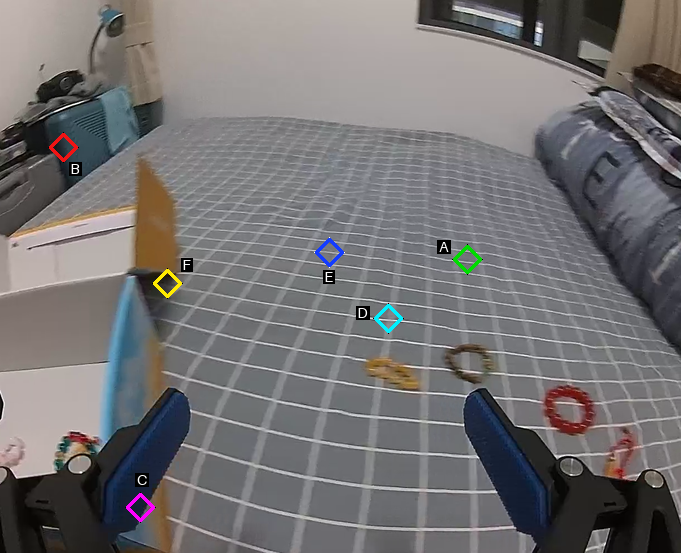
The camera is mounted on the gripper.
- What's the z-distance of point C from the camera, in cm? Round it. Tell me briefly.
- Its depth is about 6 cm.
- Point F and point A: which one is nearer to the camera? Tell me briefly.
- Point F is closer.
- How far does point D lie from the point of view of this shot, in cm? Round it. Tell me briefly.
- Its depth is about 44 cm.
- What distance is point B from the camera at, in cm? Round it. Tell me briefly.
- 76 cm.
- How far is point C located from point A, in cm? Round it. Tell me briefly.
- About 60 cm apart.
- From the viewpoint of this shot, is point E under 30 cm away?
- No.
